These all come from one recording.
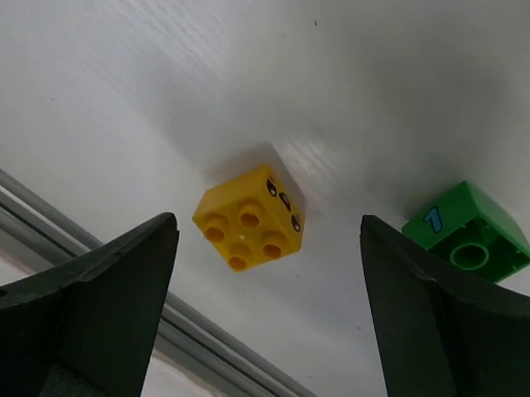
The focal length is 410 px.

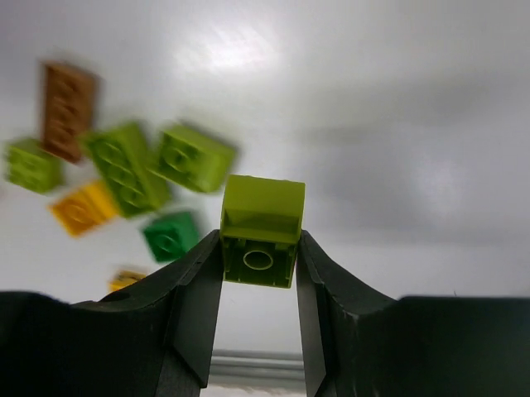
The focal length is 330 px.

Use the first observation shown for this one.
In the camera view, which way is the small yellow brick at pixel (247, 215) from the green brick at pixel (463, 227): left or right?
left
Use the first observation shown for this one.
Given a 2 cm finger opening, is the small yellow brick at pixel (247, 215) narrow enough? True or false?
false
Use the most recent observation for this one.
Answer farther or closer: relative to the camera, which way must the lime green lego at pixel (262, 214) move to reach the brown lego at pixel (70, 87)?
farther
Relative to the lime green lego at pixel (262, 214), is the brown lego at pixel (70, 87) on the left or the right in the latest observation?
left
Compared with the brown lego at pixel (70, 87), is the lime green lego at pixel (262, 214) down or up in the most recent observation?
down
